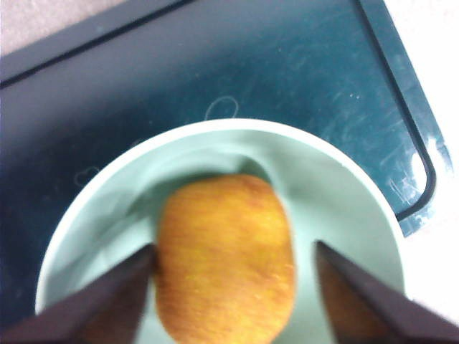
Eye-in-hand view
<question>What distance separates the teal bowl at pixel x=358, y=215 from the camera? A rough figure will do. Don't use digits.</question>
<answer>Thirteen centimetres</answer>
<question>How far across, left or right, is the teal bowl at pixel x=358, y=215 from the jaws? A rough figure will do. Don't use digits.</question>
<answer>Right: five centimetres</answer>
<question>Checking: how far is the yellow-brown fruit at pixel x=226, y=259 from my camera right now? A rough figure will do. Don't use digits.</question>
<answer>Twelve centimetres</answer>
